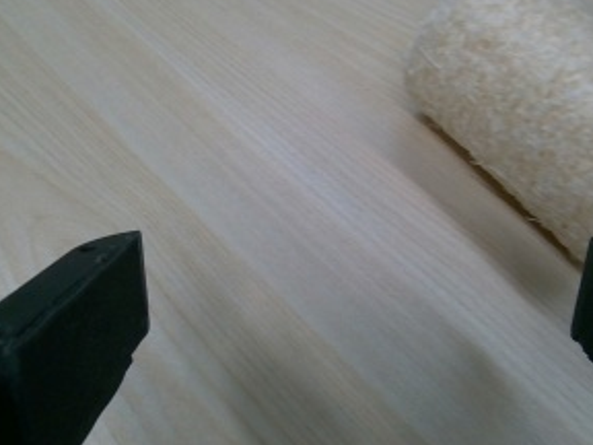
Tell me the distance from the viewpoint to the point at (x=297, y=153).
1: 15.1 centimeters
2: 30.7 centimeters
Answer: 1
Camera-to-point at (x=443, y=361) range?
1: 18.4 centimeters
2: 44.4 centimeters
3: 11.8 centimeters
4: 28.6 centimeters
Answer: 3
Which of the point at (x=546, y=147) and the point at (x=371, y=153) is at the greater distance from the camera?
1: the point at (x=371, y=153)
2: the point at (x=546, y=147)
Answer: 1
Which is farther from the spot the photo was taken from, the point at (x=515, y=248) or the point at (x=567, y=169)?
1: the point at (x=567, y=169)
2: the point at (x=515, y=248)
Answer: 2
